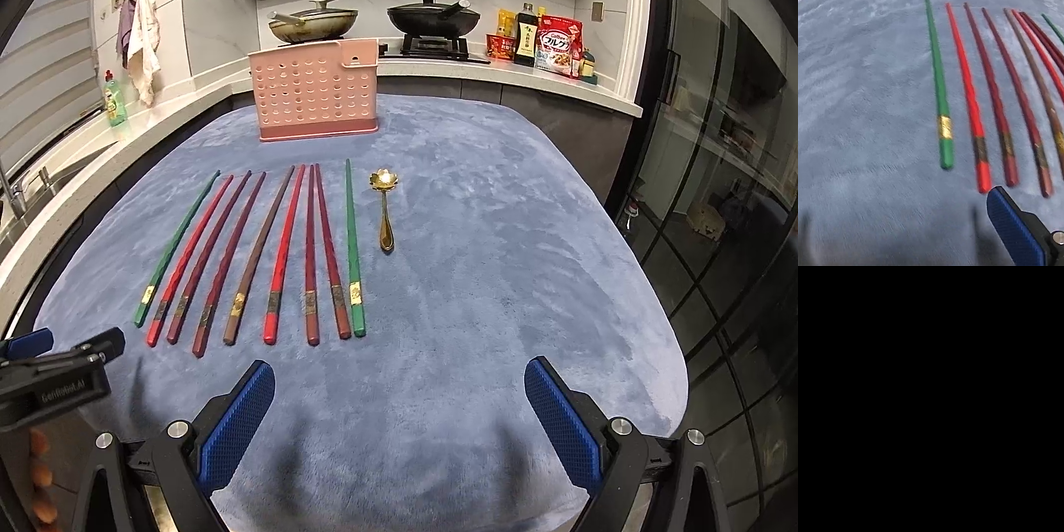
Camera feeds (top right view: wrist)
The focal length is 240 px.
Q1. What depth would a depth sensor at the camera report for the green chopstick located at (938,80), in mm?
A1. approximately 194 millimeters

Q2. Quick one: pixel (931,59) or pixel (812,143), which is farther out from the camera?
A2. pixel (931,59)

Q3. which one closer to camera, pixel (1057,197) or the blue mat located at (820,103)?
A3. pixel (1057,197)

